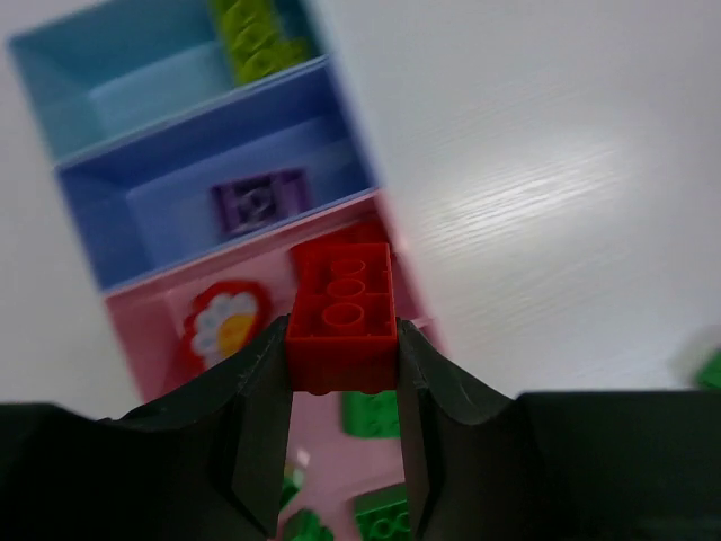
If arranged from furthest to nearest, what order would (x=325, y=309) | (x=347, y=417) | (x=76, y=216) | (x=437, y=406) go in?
1. (x=347, y=417)
2. (x=76, y=216)
3. (x=325, y=309)
4. (x=437, y=406)

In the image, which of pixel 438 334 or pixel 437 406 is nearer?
pixel 437 406

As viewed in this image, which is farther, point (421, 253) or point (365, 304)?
point (421, 253)

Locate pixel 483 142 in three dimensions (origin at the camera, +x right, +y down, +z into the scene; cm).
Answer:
(8.2, -8.8, 30.2)

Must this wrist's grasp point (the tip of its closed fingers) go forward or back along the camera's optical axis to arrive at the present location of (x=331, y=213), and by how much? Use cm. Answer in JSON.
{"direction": "forward", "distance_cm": 9.0}

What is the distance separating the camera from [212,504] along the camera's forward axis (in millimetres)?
66

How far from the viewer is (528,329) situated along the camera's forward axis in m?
0.305

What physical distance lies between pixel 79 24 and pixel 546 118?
293 mm

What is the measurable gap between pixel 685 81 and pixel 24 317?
0.490 metres

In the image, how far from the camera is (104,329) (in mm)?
312

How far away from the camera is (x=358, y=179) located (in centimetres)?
30.0

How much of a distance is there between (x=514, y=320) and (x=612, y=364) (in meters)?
0.075

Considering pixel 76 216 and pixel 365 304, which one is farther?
pixel 76 216

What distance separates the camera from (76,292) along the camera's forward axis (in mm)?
312

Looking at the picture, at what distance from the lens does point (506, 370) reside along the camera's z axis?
1.004 feet

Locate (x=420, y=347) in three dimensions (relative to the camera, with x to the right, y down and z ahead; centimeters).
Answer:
(1.4, 1.9, 11.1)

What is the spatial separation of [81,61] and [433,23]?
0.230m

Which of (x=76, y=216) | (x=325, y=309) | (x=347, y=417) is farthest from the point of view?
(x=347, y=417)

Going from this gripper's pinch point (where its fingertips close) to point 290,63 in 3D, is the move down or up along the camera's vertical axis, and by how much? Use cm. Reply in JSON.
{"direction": "up", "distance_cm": 14.0}

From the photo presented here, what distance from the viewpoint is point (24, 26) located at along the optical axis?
307 millimetres

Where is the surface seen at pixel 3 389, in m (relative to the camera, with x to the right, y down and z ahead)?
(-0.260, 0.085, 0.315)

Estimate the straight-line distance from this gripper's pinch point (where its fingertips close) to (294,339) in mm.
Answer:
29

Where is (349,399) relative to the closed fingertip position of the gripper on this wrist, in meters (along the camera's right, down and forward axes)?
(-0.003, 0.067, 0.144)

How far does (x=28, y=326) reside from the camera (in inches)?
12.33

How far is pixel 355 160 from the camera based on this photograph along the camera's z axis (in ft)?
0.985

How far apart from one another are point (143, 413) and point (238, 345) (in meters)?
0.207

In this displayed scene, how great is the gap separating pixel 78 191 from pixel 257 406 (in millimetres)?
225
